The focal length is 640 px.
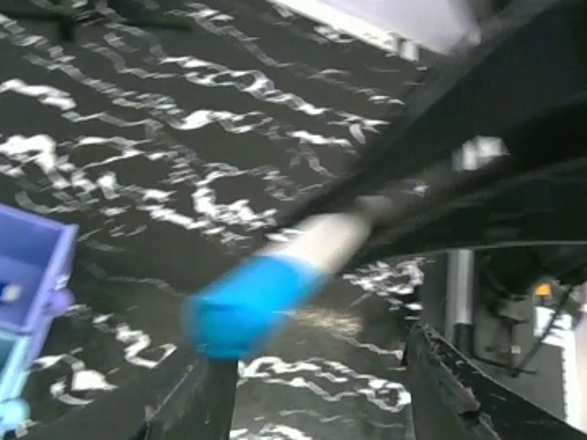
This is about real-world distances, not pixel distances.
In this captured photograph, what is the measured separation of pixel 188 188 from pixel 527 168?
419 millimetres

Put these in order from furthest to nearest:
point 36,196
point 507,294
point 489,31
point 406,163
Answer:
point 507,294 → point 36,196 → point 406,163 → point 489,31

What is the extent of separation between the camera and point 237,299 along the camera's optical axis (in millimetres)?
111

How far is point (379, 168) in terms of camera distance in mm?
169

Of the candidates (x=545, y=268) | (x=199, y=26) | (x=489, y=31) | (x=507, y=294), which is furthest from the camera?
(x=199, y=26)

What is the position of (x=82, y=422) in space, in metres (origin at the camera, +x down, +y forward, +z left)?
(0.027, 0.086, 0.028)

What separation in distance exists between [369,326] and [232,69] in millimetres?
274

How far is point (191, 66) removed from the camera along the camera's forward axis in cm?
59.8

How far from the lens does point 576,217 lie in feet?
0.442

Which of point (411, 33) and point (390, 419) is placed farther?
point (411, 33)

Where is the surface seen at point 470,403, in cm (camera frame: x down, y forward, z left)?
(2.8, 9.3, -2.7)

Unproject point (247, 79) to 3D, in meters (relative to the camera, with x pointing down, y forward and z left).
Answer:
(-0.133, 0.615, 0.043)

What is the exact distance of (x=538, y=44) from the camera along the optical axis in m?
0.123

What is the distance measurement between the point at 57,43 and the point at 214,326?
514mm

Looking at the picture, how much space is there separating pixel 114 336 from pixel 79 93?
211mm

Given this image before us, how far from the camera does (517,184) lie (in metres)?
0.144

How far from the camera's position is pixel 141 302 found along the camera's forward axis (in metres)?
0.482

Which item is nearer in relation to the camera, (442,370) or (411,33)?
(442,370)

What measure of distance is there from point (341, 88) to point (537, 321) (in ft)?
0.990

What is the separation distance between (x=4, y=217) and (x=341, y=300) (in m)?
0.269

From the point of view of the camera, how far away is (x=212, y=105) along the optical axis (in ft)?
1.924

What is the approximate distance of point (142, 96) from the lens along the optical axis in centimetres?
56.5
